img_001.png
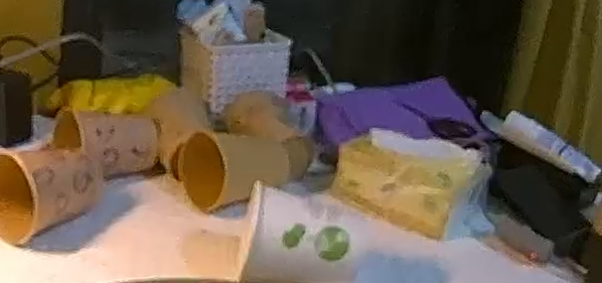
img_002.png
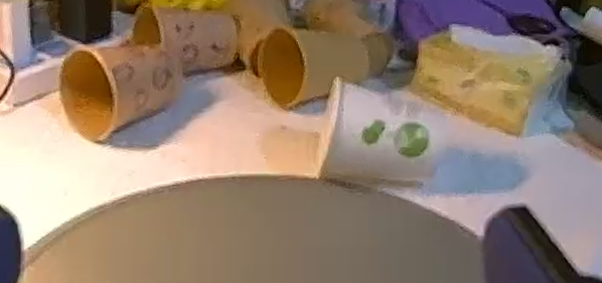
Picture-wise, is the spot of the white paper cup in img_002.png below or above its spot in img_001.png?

above

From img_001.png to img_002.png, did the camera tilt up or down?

down

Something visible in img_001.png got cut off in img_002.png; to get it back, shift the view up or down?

up

